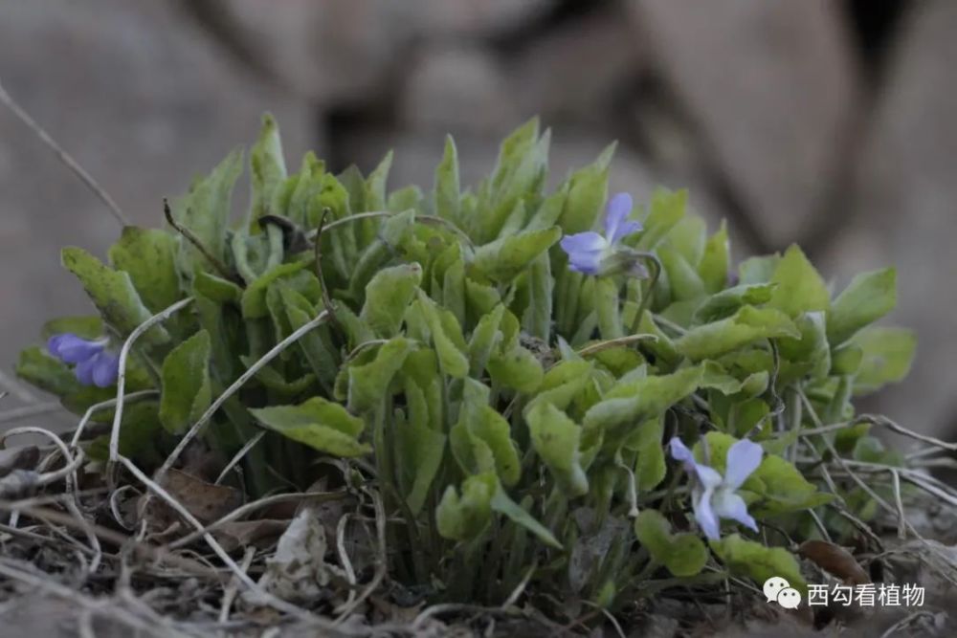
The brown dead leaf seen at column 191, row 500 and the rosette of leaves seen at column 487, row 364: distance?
67 millimetres
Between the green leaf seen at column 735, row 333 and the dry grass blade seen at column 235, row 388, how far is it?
97 millimetres
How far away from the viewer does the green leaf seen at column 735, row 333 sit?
332 millimetres
